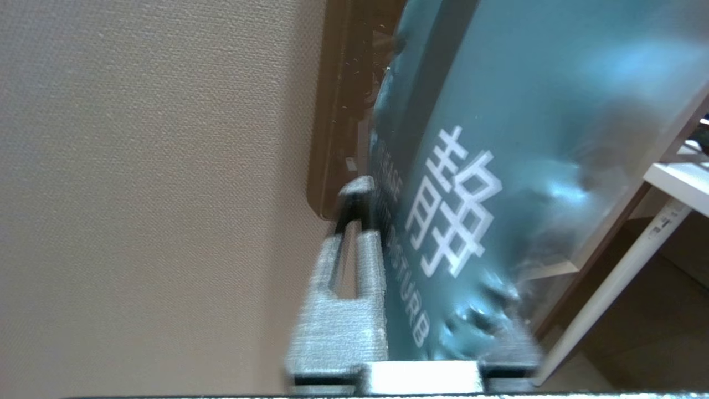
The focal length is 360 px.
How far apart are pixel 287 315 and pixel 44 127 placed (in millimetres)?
155

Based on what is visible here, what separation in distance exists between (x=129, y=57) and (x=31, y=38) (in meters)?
0.03

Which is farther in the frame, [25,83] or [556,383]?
[556,383]

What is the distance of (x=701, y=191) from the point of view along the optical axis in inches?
24.06

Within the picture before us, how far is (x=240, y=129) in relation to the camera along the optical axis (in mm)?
150

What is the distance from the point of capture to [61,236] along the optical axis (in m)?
0.15

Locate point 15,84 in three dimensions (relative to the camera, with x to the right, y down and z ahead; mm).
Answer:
(-115, -43, 119)

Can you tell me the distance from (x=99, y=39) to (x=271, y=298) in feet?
0.49

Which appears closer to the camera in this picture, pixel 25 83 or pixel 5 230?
pixel 25 83

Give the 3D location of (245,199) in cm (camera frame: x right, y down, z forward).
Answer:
(-5.2, -0.5, 17.0)

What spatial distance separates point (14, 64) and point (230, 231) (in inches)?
3.92

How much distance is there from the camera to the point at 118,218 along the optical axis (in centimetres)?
15.7

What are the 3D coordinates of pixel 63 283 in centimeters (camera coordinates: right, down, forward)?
(-13.8, 3.5, 16.7)

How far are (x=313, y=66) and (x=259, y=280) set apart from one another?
12.1 centimetres

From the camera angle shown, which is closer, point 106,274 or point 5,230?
point 5,230

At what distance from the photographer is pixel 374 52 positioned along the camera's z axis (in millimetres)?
132

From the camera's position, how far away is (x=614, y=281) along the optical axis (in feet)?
2.61

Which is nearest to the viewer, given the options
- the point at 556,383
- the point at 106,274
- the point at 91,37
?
the point at 91,37

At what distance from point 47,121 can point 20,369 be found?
147 mm

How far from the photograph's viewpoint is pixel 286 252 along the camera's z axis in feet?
0.64

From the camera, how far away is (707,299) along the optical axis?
148.1cm

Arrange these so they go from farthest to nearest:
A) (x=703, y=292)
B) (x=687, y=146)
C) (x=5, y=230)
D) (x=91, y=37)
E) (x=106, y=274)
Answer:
(x=703, y=292) > (x=687, y=146) > (x=106, y=274) > (x=5, y=230) > (x=91, y=37)

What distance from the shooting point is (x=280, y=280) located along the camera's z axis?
0.21 metres
